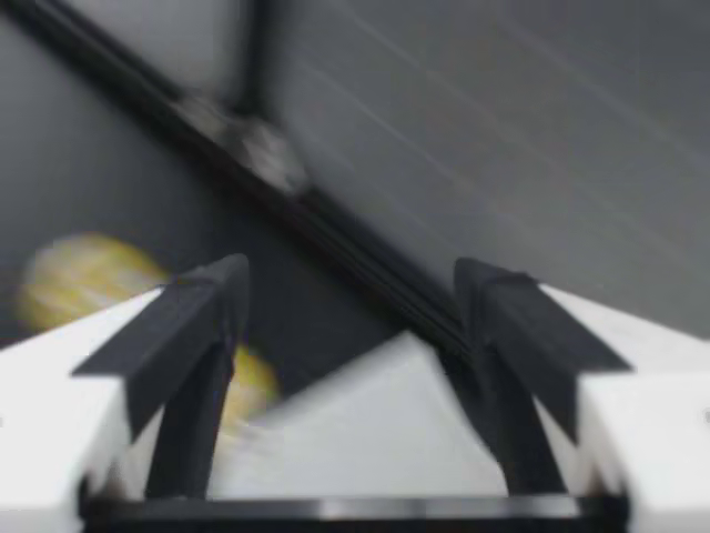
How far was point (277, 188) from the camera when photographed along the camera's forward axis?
49.8 cm

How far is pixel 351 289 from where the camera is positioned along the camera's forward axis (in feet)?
1.569

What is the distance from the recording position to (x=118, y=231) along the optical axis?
447 mm

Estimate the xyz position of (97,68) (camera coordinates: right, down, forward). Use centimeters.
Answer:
(-18.5, -15.2, 51.4)

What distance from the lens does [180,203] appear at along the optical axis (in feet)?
1.564

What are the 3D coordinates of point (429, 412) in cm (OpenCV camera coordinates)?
(4.9, 8.4, 43.9)

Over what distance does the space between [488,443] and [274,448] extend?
0.135 meters

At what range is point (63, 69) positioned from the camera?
50.9 centimetres

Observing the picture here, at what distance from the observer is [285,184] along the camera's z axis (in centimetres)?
50.0

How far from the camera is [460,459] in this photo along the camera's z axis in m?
0.425

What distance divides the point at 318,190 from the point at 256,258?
0.073 metres

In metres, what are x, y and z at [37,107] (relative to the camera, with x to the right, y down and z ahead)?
(-0.215, -0.116, 0.483)

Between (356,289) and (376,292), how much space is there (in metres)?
0.014

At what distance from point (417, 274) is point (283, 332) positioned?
0.105 meters

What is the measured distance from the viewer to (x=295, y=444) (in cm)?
40.2

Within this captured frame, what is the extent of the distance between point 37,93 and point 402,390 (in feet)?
1.057

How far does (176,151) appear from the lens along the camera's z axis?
49.8 cm

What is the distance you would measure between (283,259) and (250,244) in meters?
0.024
